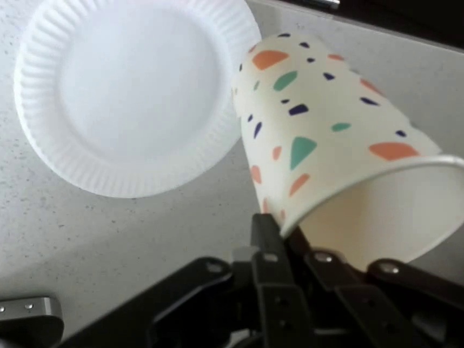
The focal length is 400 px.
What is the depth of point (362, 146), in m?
0.140
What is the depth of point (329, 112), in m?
0.158
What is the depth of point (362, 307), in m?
0.095
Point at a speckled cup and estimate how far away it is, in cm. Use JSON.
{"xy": [320, 129], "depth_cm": 15.4}
